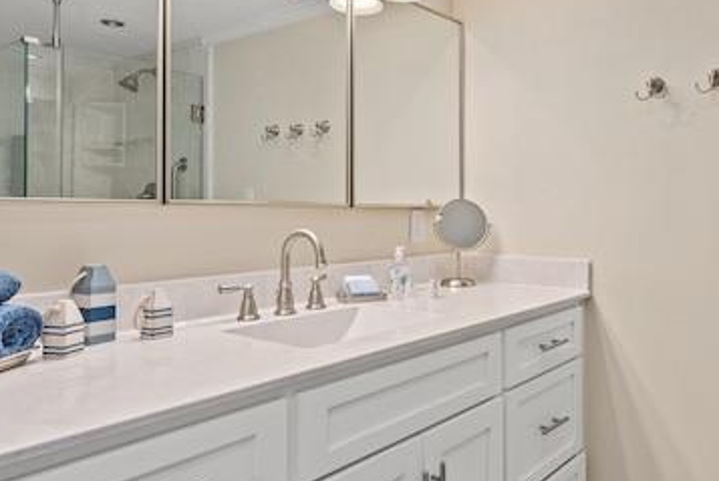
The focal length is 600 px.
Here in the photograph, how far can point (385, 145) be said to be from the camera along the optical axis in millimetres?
2123

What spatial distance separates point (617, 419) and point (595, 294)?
416 mm

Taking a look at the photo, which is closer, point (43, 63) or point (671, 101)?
point (43, 63)

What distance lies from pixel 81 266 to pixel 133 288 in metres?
0.12

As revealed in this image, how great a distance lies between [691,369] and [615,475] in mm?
459

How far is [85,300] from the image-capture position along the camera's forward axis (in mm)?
1367

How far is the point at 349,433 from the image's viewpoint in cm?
118

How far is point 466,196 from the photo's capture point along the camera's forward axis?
91.7 inches

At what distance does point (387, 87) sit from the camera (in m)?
2.13

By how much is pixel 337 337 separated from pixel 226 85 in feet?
2.47

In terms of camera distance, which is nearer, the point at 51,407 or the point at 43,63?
the point at 51,407

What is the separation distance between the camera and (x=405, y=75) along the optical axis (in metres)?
2.18

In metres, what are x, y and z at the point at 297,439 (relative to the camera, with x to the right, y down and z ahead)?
(-0.10, 0.34, 1.09)

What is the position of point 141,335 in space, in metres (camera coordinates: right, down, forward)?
(-0.46, 0.20, 1.43)

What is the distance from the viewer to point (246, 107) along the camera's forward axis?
1.73 m

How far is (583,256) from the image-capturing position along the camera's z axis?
77.8 inches

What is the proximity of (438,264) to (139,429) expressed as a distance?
1.51 metres

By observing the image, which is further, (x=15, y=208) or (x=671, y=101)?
(x=671, y=101)

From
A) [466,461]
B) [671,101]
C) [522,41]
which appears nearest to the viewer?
[466,461]

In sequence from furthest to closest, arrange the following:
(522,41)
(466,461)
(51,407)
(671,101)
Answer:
(522,41) > (671,101) > (466,461) > (51,407)

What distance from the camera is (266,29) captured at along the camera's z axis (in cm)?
179

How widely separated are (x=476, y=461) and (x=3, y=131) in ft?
4.11

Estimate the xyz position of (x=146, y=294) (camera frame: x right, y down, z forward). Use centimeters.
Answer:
(-48, 12, 151)
